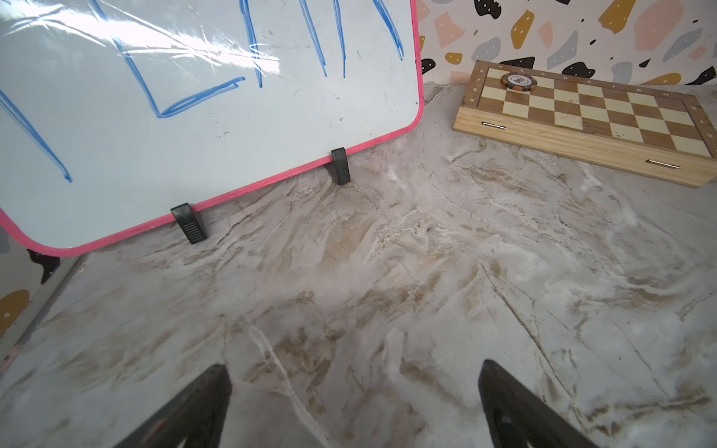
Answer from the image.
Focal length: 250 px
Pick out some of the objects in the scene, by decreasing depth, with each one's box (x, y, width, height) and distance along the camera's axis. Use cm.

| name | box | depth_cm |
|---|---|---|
| poker chip | [501, 72, 36, 19] | 29.7 |
| wooden chess board | [454, 61, 263, 126] | 26.7 |
| whiteboard with pink frame | [0, 0, 423, 256] | 16.9 |

